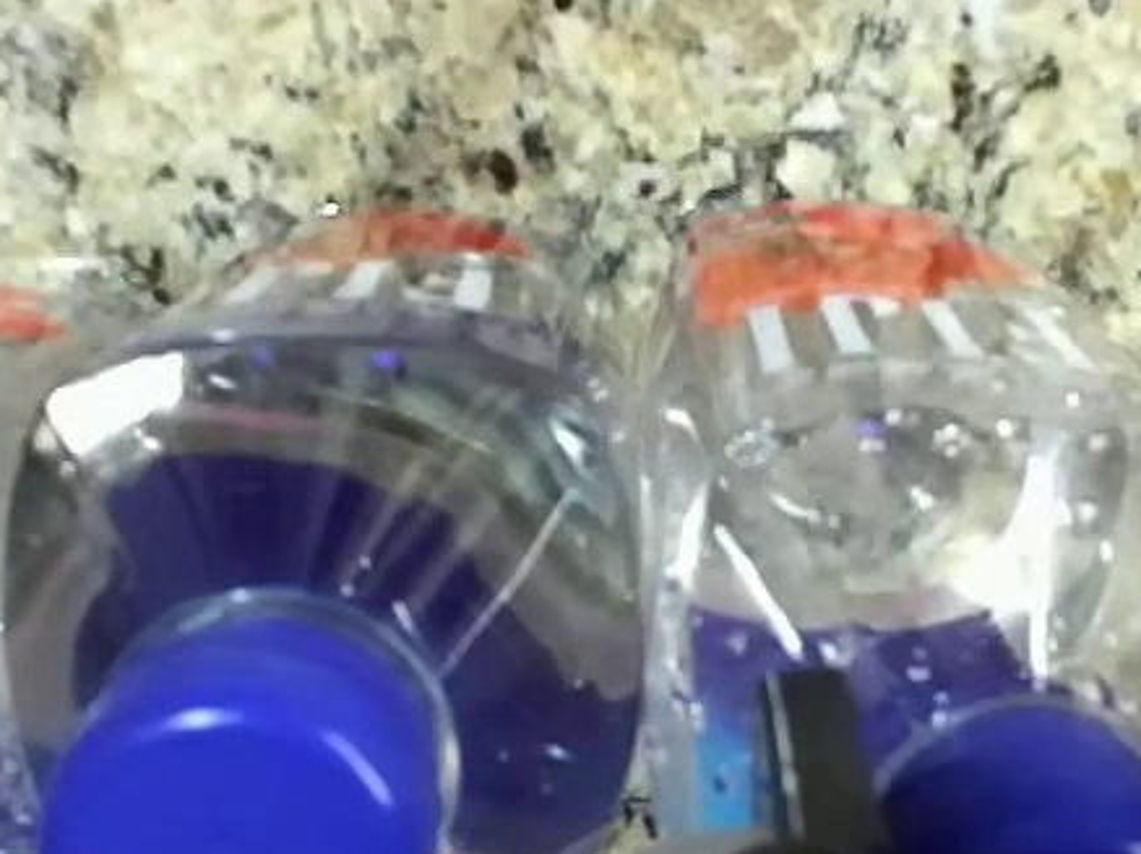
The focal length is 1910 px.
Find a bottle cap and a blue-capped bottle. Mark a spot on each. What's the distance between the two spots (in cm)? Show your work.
Bottle cap: at (1048, 834), depth ≈ 14.6 cm
Blue-capped bottle: at (329, 561), depth ≈ 16.4 cm
Offset in the image plane ≈ 6.2 cm
Depth offset = 16.4 − 14.6 = 1.8 cm
Straight-line distance = √(offset in the image plane² + depth offset²) = √(6.2² + 1.8²) = 6.5 cm
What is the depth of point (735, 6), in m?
0.30
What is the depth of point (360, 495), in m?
0.17
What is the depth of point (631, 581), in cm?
18.7
